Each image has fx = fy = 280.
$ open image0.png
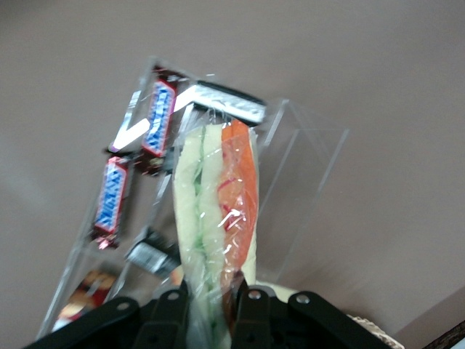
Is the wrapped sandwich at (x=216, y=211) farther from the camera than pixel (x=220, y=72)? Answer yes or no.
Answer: No
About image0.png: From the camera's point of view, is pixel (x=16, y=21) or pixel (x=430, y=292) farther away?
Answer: Pixel (x=430, y=292)
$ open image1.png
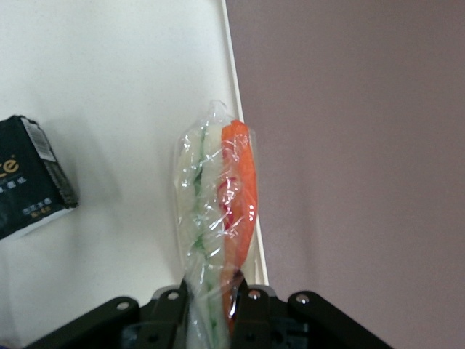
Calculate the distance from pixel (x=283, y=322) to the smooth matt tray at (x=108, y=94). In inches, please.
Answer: 8.3in
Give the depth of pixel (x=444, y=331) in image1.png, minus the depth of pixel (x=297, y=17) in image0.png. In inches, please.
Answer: -6.4in
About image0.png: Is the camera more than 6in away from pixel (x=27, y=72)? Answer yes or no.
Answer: Yes
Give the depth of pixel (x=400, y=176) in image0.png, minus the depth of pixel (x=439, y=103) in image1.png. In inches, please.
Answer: 7.8in
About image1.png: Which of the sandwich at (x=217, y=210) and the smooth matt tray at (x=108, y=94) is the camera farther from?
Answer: The smooth matt tray
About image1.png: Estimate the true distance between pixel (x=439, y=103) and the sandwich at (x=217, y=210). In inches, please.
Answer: 10.0in
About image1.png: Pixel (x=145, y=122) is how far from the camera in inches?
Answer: 8.9in
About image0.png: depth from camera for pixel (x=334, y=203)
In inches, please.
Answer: 18.1in
